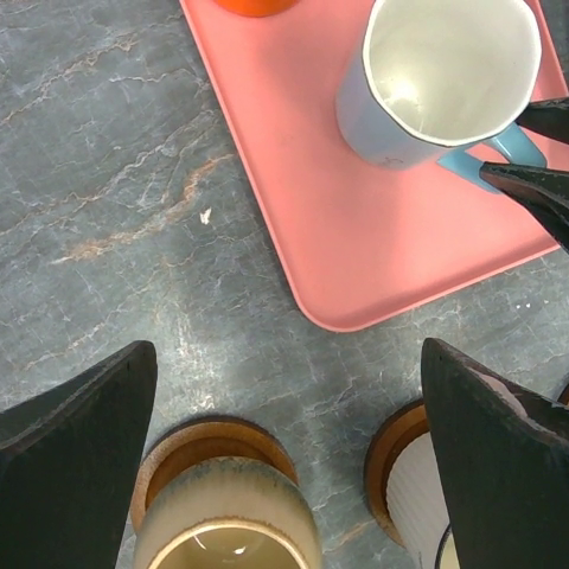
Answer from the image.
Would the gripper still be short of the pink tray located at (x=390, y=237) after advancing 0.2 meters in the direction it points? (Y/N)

N

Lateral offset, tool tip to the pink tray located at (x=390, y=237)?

right 6.8 centimeters

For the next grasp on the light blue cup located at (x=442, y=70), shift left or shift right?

right

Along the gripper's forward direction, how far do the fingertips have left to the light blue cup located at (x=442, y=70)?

19.5 centimeters

